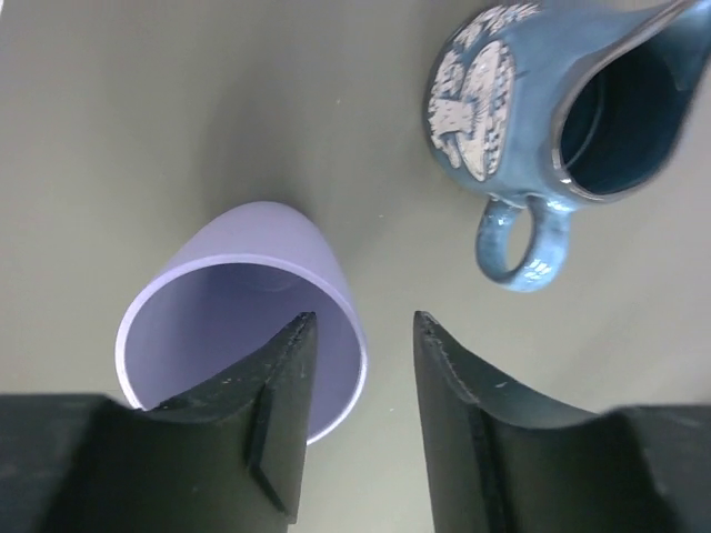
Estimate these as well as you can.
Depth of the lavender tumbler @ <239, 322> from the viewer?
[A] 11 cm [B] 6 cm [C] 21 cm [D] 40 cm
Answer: [C] 21 cm
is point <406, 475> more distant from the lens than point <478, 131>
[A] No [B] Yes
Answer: [B] Yes
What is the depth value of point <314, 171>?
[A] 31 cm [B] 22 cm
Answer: [B] 22 cm
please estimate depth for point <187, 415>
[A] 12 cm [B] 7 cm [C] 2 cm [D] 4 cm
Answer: [B] 7 cm
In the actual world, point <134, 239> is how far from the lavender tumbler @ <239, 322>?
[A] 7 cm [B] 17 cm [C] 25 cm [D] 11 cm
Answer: [A] 7 cm
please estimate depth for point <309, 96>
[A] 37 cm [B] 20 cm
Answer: [B] 20 cm
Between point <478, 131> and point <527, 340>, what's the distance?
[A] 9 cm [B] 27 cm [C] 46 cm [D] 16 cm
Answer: [D] 16 cm
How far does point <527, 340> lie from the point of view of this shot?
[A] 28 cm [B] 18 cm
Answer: [A] 28 cm
